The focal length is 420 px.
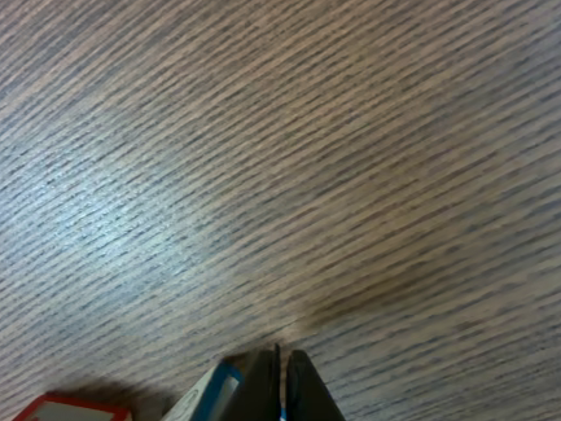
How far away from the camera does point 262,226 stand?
0.338ft

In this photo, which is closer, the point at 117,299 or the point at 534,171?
the point at 534,171

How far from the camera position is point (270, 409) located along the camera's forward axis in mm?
68

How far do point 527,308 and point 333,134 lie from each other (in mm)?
62

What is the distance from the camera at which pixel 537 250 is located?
3.73 inches

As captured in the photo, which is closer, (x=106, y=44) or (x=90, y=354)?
(x=106, y=44)

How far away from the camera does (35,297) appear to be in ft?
0.385

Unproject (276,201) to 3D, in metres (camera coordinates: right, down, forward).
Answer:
(-0.001, -0.002, 0.101)

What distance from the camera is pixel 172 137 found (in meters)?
0.101

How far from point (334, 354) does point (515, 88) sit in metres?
0.075

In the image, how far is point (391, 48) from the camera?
0.090 meters

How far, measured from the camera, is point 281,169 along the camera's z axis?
9.9 cm

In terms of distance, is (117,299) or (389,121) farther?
(117,299)

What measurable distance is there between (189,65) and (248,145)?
0.89 inches

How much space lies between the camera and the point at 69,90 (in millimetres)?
102

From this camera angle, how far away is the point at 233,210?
0.338 feet

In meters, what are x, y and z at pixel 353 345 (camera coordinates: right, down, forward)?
(0.018, 0.034, 0.106)

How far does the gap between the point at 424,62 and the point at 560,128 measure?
0.032 metres

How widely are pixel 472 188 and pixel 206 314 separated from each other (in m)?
0.072

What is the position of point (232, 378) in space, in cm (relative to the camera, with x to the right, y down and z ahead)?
(-1.2, 4.3, 10.7)
